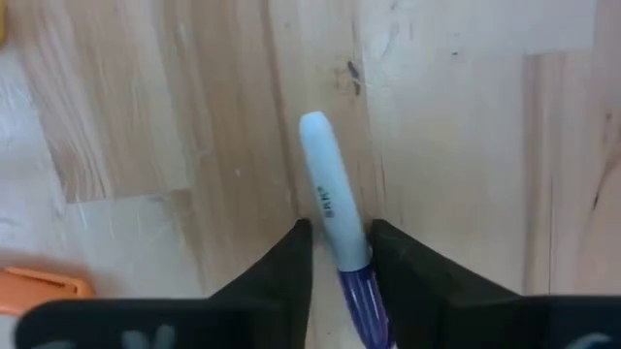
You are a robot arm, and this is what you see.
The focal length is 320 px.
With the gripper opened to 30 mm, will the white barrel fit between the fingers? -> Yes.
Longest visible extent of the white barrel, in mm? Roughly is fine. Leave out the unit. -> 49
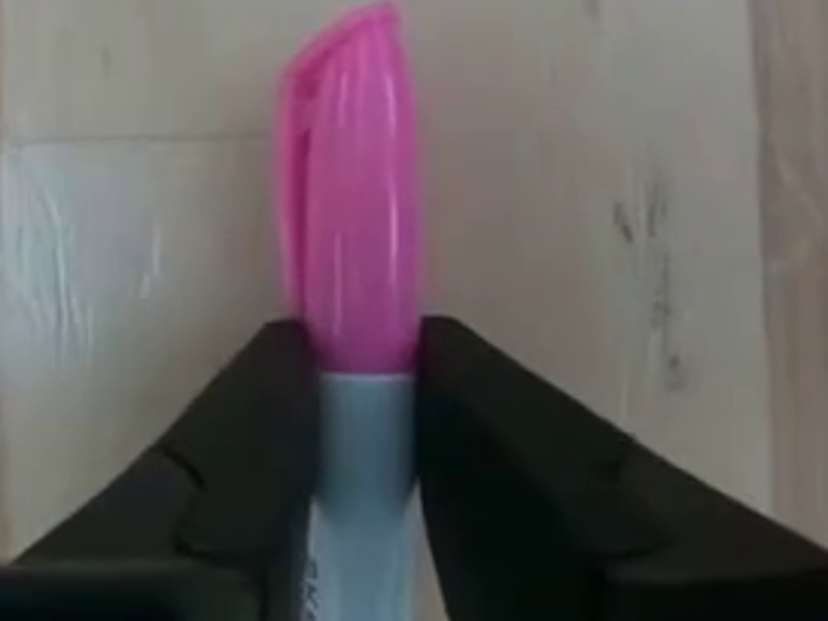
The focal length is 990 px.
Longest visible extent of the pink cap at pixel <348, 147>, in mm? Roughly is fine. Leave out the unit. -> 36
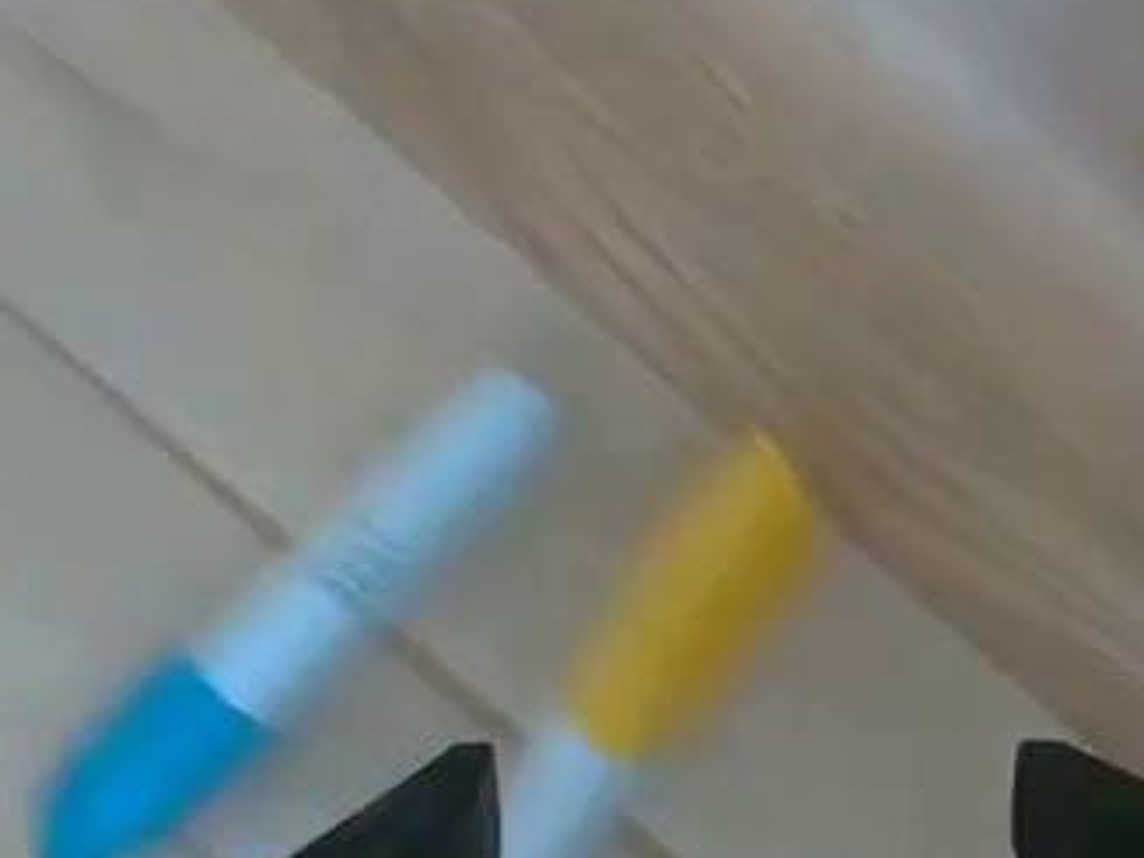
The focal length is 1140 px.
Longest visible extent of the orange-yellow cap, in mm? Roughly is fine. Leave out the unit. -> 37
